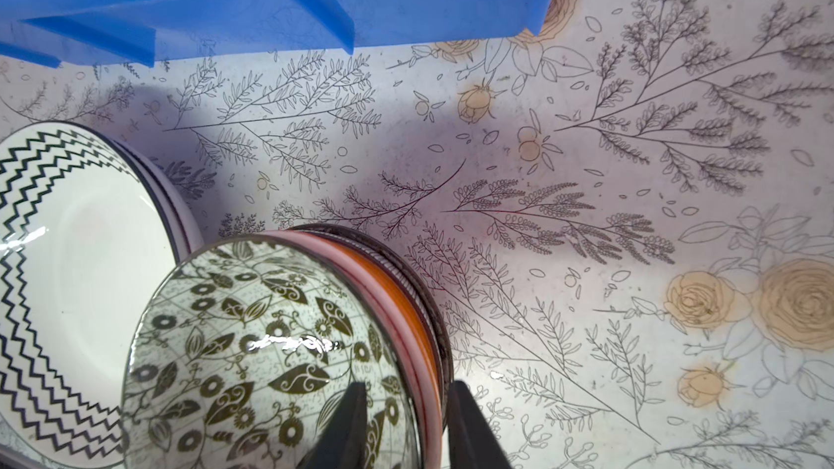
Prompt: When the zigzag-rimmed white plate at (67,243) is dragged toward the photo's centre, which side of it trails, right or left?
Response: left

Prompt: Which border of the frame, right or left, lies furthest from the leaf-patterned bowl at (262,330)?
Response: right

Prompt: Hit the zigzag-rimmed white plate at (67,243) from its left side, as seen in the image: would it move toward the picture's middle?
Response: yes

